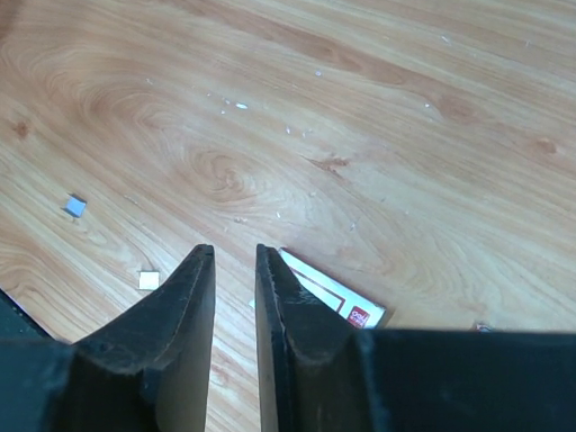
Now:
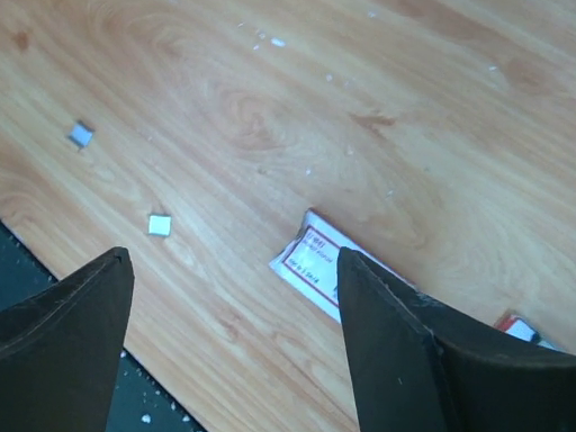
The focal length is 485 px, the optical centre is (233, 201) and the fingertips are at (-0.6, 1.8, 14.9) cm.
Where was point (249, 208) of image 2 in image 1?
[229, 255]
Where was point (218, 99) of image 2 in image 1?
[194, 160]
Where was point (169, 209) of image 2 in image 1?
[157, 265]
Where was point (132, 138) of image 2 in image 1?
[120, 204]
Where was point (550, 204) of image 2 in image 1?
[497, 218]
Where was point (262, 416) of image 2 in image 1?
out of view
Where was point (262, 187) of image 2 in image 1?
[239, 234]
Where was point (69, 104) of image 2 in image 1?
[63, 179]
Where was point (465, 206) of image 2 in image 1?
[421, 230]
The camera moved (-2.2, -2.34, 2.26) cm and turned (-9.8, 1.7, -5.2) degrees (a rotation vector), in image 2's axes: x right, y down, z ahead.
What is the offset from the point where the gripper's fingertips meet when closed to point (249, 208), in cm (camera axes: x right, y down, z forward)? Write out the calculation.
Same point in image 1: (229, 255)
Lens distortion: small
With the camera's turn undone = (229, 255) rotated by (9.8, -1.7, 5.2) degrees = (214, 171)
Disparity in y = 171 − 208 = -37 px
Pixels from centre = 171 − 201 = -30 px
Depth = (focal length × move down − pixels from centre × move ahead) ÷ disparity = (485 × (-2.34) − (-30) × 2.26) ÷ (-37) = (-1134.9 − (-67.8)) ÷ (-37) = -1067.1 ÷ (-37) = 28.8 cm
Right of the camera = (x − centre x) × depth ÷ focal length = (249 − 233) × 28.8 ÷ 485 = 1.0 cm
Down from the camera = (y − centre y) × depth ÷ focal length = (208 − 201) × 28.8 ÷ 485 = 0.4 cm
Offset = (right, down, depth) − fingertips = (1.0, 0.4, 28.8) − (-0.6, 1.8, 14.9) = (1.6, -1.4, 13.9) cm
Would closing now pinch that exact spot? no
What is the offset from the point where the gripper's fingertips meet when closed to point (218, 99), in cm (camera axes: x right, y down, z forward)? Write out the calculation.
Same point in image 1: (194, 160)
Lens distortion: small
With the camera's turn undone = (194, 160) rotated by (9.8, -1.7, 5.2) degrees = (186, 70)
Disparity in x = 186 − 218 = -32 px
Pixels from centre = 186 − 233 = -47 px
Depth = (focal length × move right − pixels from centre × move ahead) ÷ disparity = (485 × (-2.2) − (-47) × 2.26) ÷ (-32) = (-1067 − (-106.22)) ÷ (-32) = -960.78 ÷ (-32) = 30.0 cm
Right of the camera = (x − centre x) × depth ÷ focal length = (218 − 233) × 30.0 ÷ 485 = -0.9 cm
Down from the camera = (y − centre y) × depth ÷ focal length = (99 − 201) × 30.0 ÷ 485 = -6.3 cm
Offset = (right, down, depth) − fingertips = (-0.9, -6.3, 30.0) − (-0.6, 1.8, 14.9) = (-0.3, -8.1, 15.1) cm
Would closing now pinch that exact spot? no
